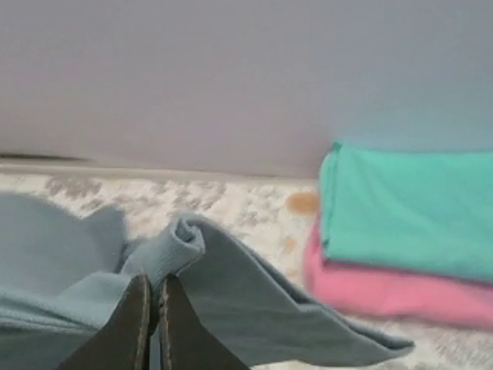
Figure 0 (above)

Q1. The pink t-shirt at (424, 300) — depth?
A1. 612 millimetres

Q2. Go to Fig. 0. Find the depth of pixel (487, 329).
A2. 613 millimetres

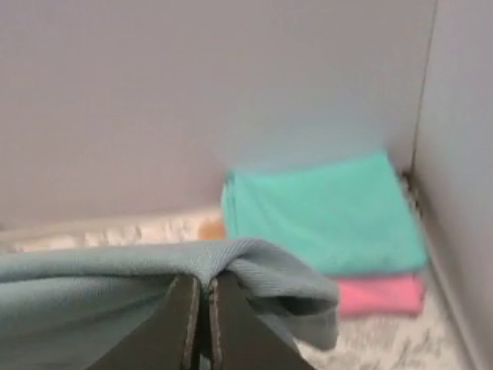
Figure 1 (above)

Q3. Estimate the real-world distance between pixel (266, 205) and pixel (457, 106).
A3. 257 millimetres

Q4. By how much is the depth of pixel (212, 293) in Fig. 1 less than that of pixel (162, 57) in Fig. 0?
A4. 595 millimetres

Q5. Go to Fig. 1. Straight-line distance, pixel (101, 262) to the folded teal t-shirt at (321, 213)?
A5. 662 millimetres

